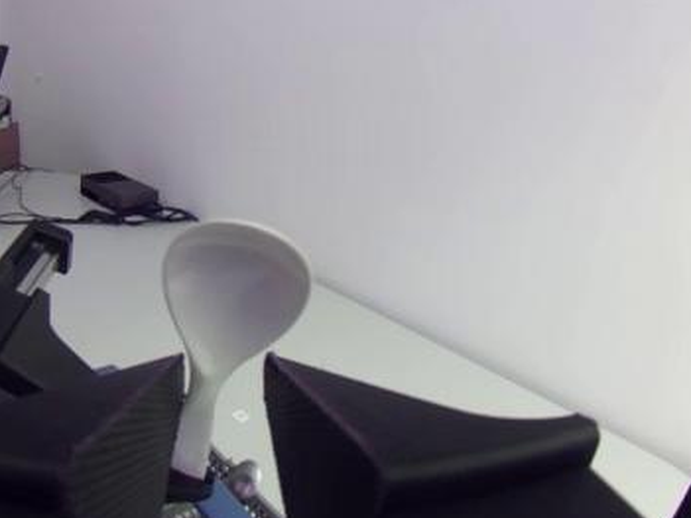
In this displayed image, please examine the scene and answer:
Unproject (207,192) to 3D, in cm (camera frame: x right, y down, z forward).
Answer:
(-32.4, -16.0, 101.9)

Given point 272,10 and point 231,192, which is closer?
point 272,10

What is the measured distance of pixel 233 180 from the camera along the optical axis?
38.05 inches

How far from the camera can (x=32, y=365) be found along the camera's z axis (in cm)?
10.4

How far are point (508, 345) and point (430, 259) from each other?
0.20m

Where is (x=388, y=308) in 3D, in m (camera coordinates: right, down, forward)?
(0.082, 0.090, 0.825)

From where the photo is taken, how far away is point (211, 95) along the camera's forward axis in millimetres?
940

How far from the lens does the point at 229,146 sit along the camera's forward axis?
0.95 m

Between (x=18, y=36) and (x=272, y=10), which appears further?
(x=18, y=36)

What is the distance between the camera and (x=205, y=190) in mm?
1021

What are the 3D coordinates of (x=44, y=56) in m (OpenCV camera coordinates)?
(-1.197, -0.862, 1.403)

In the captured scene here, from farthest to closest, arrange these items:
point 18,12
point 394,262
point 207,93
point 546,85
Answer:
point 18,12
point 207,93
point 394,262
point 546,85

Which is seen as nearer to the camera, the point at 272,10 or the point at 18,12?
the point at 272,10

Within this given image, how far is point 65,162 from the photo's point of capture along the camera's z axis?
1.43 m

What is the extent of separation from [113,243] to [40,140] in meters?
1.17

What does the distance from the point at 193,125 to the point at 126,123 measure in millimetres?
317

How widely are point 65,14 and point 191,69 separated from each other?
0.84 meters

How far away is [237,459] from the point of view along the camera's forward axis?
44.0cm

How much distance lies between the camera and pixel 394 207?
2.545 ft

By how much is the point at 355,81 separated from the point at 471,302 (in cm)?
42.5

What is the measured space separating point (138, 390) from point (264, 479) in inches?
16.61

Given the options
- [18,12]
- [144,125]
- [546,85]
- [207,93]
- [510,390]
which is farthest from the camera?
[18,12]

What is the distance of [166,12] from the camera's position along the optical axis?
960 millimetres
